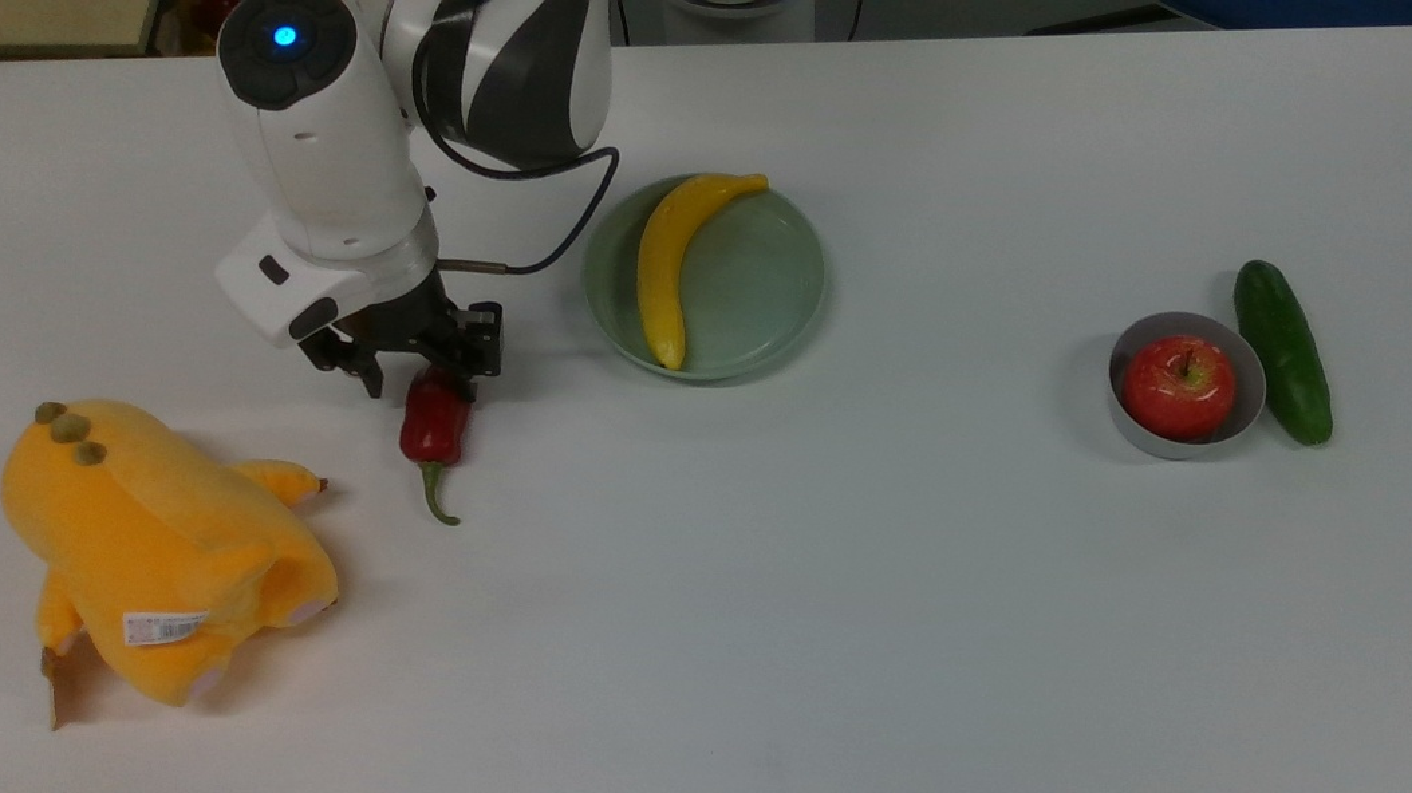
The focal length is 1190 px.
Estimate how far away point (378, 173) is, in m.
0.653
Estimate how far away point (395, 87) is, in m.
0.675
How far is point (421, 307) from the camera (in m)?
0.779
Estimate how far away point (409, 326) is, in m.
0.784
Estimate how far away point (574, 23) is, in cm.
66.4
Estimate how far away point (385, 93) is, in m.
0.635
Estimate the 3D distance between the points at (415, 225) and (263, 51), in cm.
13.8
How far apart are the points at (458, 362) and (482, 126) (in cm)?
23.1
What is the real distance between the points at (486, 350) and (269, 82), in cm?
27.8
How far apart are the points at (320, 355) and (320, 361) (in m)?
0.007
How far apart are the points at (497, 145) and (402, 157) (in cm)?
5.3
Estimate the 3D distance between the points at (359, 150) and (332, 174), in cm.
1.9
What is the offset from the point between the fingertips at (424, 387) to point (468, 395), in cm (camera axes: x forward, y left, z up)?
-0.7, -3.6, -0.7
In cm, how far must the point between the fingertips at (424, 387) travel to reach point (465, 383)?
4.6
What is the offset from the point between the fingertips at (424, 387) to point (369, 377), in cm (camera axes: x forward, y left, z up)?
-3.6, 2.8, 0.5
